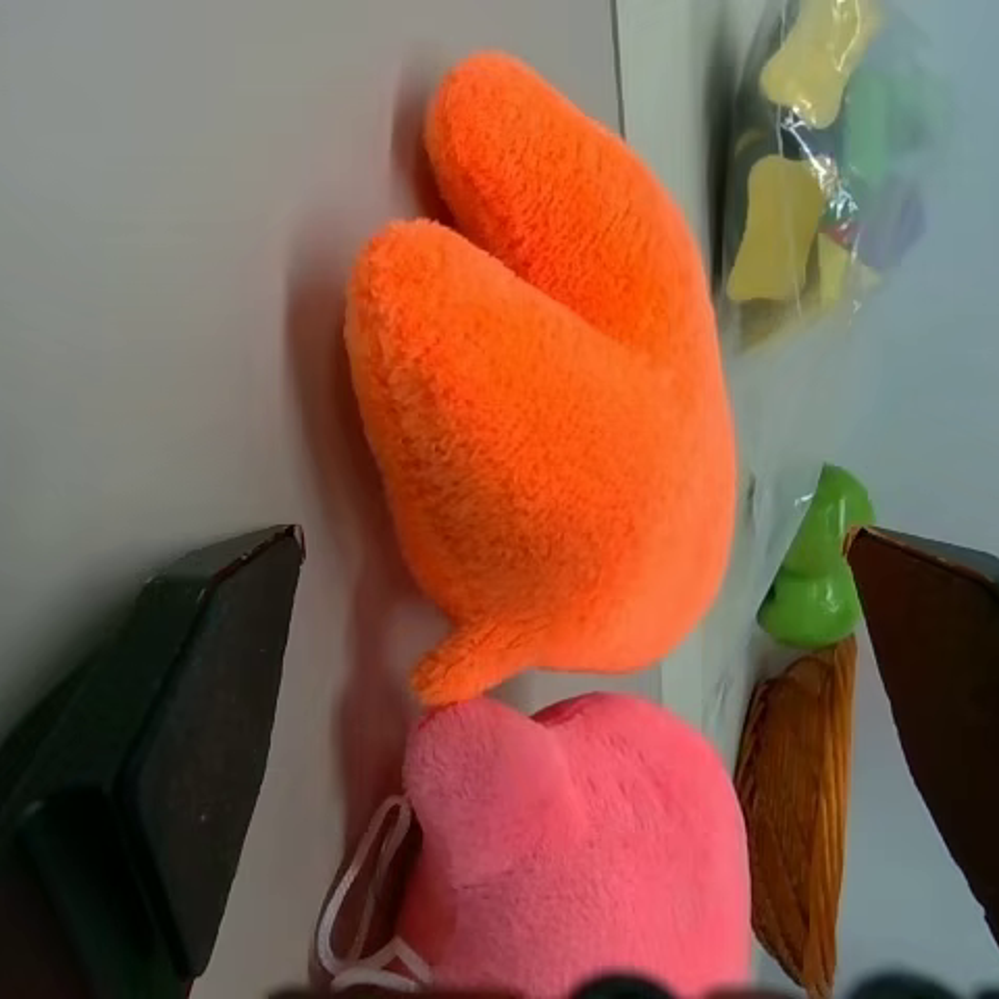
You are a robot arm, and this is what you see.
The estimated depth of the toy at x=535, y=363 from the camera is 109 mm.
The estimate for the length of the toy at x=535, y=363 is 97 mm.
